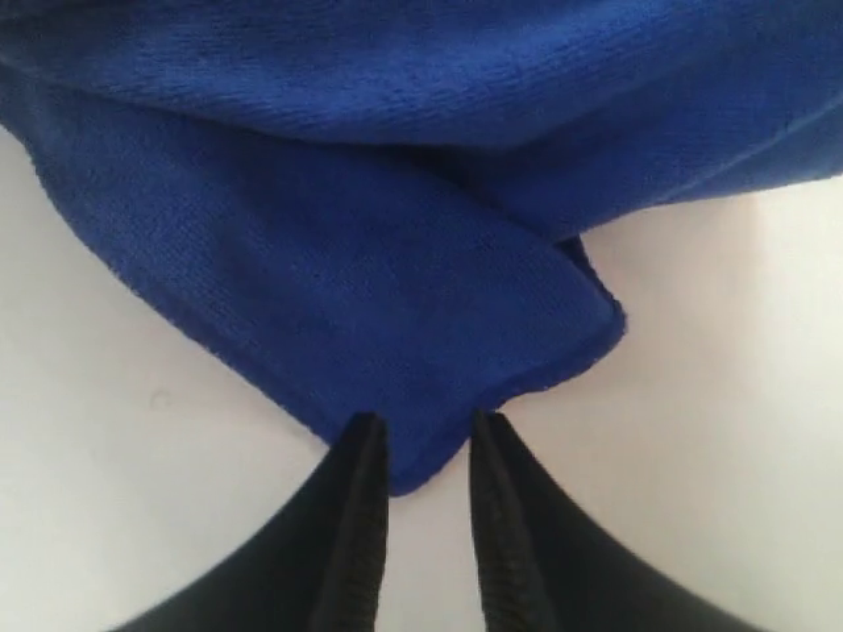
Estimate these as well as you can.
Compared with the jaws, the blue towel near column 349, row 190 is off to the left.
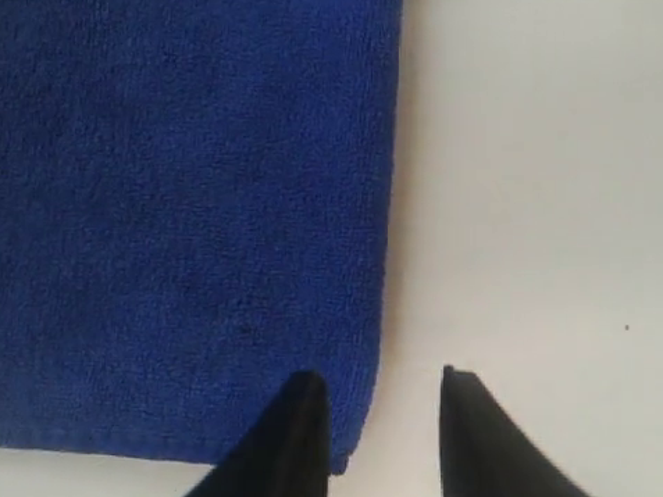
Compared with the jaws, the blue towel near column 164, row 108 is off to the left.
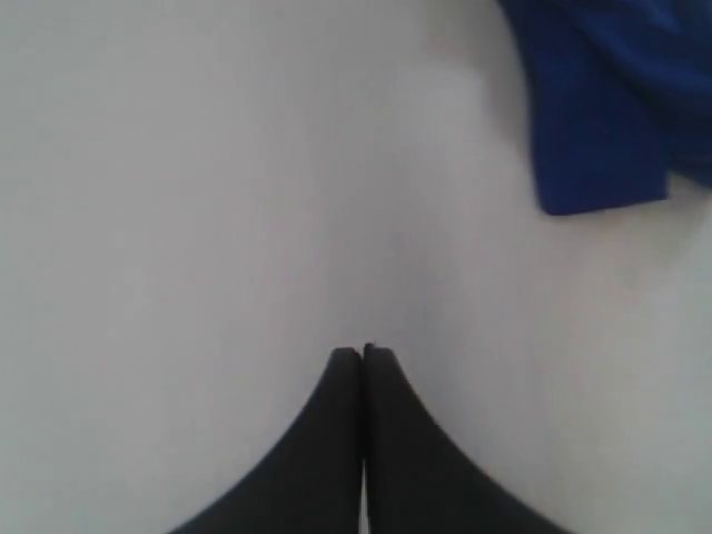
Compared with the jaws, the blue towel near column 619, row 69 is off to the right.
